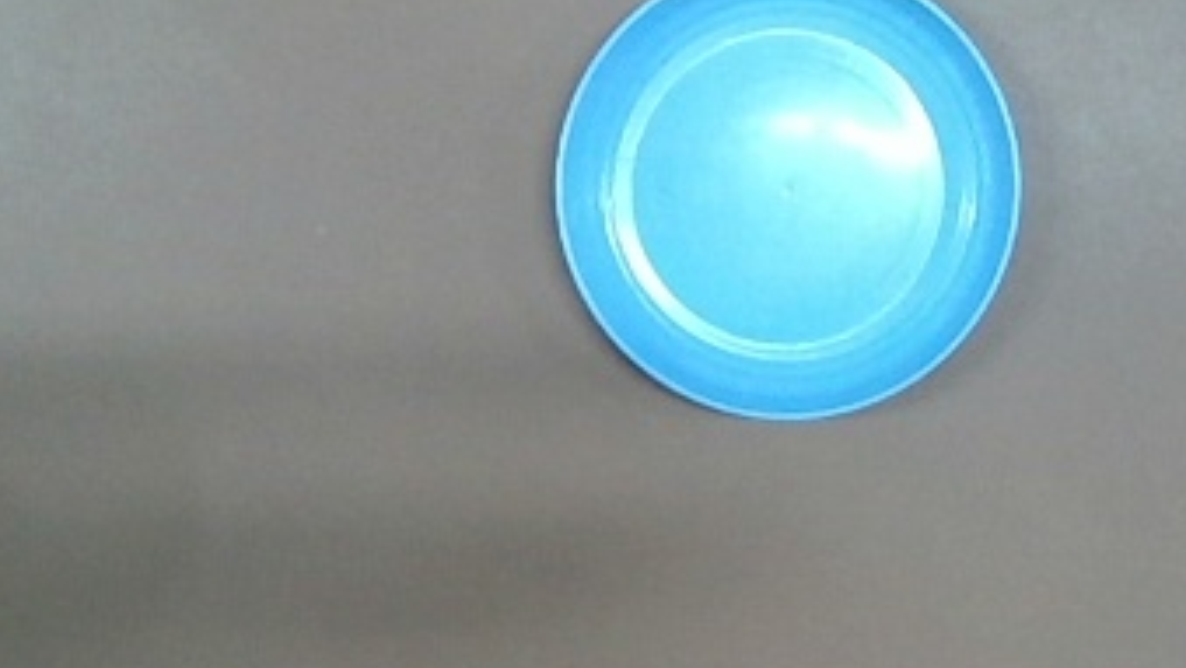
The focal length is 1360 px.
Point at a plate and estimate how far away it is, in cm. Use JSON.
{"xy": [792, 159], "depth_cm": 58.8}
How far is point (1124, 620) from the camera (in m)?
0.61
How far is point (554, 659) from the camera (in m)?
0.62
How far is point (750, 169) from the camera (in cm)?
58.9
